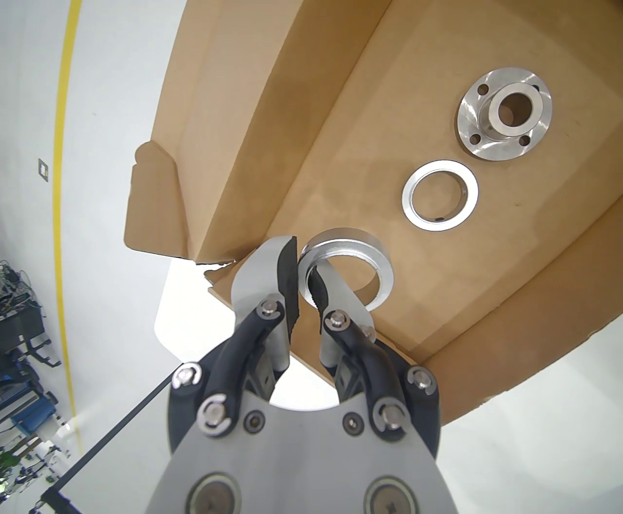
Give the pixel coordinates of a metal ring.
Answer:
[382, 272]

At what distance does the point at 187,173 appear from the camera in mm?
245

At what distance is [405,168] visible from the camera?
17.3 cm

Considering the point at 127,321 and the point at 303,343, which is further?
the point at 127,321

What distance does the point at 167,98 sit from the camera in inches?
11.91

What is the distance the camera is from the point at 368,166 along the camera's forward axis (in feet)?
0.60

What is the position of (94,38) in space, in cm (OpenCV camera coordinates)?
(-100.1, -106.4, 97.2)

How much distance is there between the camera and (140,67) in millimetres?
964

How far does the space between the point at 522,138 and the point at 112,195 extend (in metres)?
1.73

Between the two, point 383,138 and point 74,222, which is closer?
point 383,138

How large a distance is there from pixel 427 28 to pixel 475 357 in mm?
238

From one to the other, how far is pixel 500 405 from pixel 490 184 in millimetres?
212

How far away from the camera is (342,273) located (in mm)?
220

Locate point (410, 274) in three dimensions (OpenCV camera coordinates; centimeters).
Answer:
(9.2, 1.2, 19.9)

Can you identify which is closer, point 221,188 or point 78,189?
point 221,188

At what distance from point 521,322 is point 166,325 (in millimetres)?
418

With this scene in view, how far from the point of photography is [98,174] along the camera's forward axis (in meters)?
1.27

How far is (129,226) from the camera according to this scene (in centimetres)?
20.6
